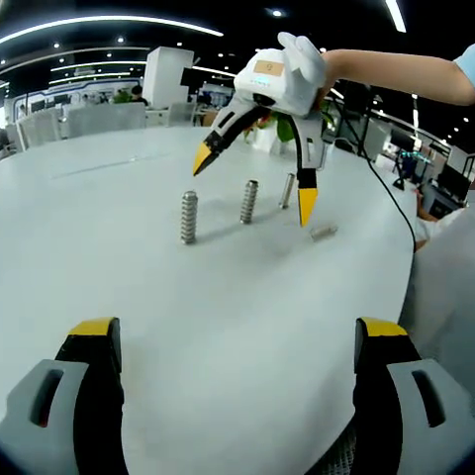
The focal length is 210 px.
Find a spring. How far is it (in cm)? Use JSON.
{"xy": [251, 185], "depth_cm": 25.2}
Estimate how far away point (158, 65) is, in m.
3.684
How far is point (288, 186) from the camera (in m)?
0.320
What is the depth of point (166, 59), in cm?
369.5
